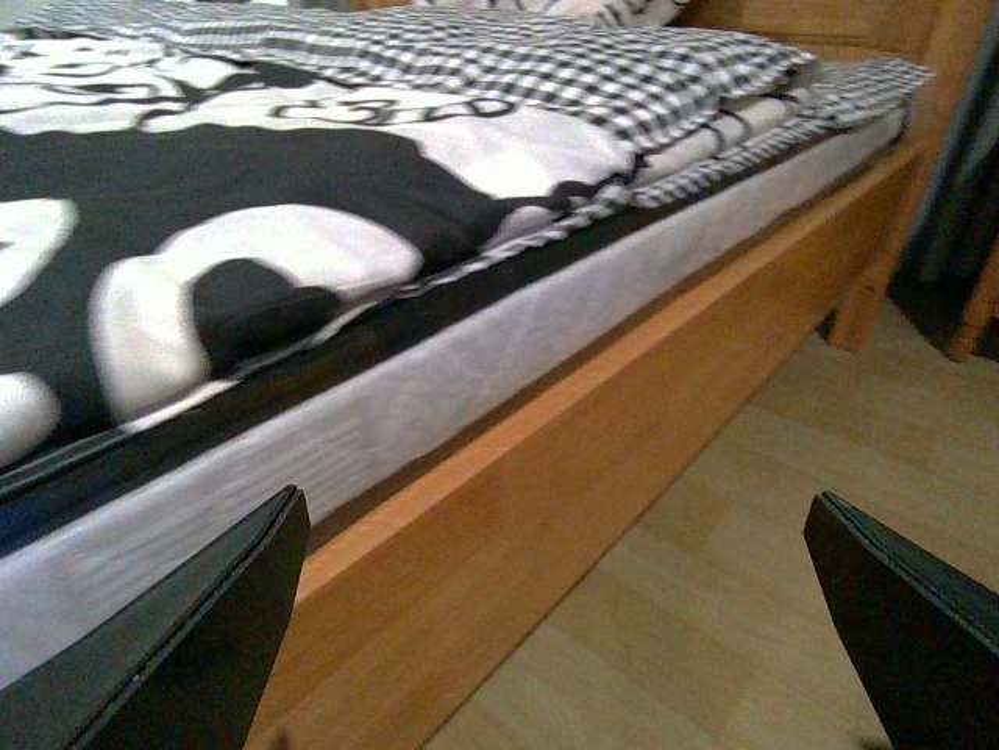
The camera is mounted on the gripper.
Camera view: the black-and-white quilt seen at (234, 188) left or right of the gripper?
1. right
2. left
2

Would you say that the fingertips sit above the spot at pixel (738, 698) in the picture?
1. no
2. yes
2

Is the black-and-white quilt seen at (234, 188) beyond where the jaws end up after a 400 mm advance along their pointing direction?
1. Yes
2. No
2

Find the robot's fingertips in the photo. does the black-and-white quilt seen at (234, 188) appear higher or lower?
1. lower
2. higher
2

